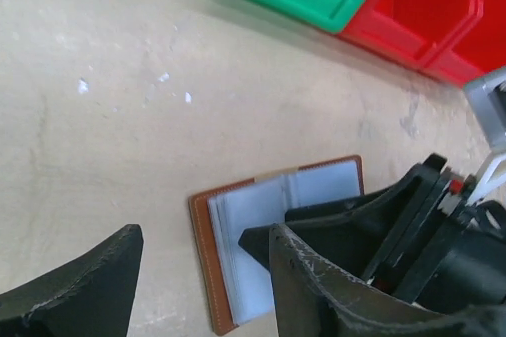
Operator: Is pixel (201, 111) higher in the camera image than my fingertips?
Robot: Yes.
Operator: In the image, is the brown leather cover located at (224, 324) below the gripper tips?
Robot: Yes.
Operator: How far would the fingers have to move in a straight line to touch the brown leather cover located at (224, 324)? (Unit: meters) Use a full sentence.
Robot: The brown leather cover is located 0.156 m from the end effector's fingertips.
